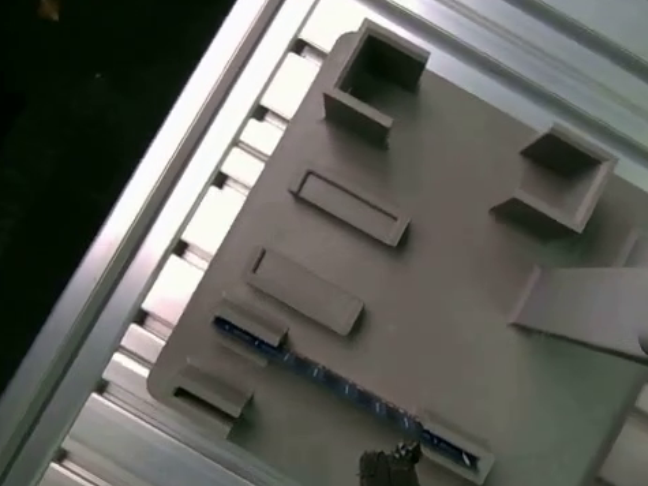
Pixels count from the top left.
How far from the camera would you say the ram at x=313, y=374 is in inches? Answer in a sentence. The depth is 9.6 inches.
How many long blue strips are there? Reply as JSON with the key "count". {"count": 1}
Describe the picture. A grey plate with raised slots and brackets sits on a ridged silver metal surface, with a thin blue circuit board standing edge-on in one pair of slots.
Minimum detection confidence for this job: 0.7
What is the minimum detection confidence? 0.7
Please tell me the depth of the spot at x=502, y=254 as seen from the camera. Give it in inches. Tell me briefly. Around 10.3 inches.
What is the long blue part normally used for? It looks like a computer memory module, which holds data while a computer is running.
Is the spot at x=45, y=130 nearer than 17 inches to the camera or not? No.
